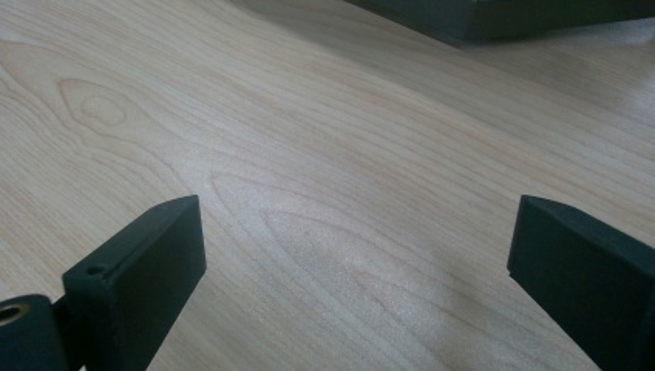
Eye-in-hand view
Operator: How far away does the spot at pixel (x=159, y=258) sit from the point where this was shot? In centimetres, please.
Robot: The spot at pixel (x=159, y=258) is at a depth of 6.8cm.
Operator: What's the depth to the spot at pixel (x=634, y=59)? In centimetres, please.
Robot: The distance from the camera to the spot at pixel (x=634, y=59) is 15.6cm.
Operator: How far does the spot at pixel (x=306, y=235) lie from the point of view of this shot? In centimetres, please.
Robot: The spot at pixel (x=306, y=235) sits 11.4cm from the camera.
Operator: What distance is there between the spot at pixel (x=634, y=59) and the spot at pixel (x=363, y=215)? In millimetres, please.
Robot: distance from the spot at pixel (x=634, y=59) to the spot at pixel (x=363, y=215) is roughly 153mm
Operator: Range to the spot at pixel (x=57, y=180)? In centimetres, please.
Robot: The spot at pixel (x=57, y=180) sits 12.5cm from the camera.
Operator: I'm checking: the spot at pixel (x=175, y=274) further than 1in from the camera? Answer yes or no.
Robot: Yes.
